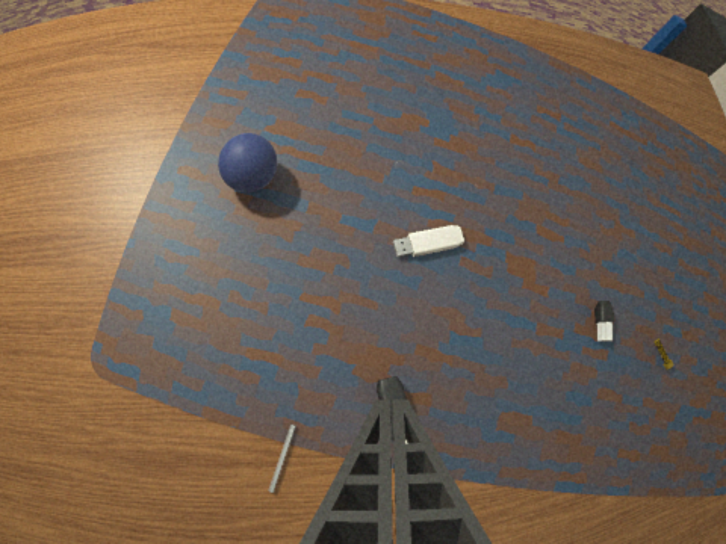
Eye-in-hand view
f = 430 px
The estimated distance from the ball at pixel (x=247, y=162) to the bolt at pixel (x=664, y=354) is 15 inches.
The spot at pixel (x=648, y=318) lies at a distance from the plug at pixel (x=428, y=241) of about 9 inches.
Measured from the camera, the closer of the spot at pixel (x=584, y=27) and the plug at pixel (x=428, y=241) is the plug at pixel (x=428, y=241).
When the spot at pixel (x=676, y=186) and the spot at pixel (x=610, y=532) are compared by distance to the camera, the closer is the spot at pixel (x=610, y=532).
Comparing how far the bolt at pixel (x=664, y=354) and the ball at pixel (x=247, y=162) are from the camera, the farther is the bolt.
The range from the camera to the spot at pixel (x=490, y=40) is 15 inches.
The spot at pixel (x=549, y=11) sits 59 inches from the camera.
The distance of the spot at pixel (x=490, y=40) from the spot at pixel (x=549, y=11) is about 62 inches.
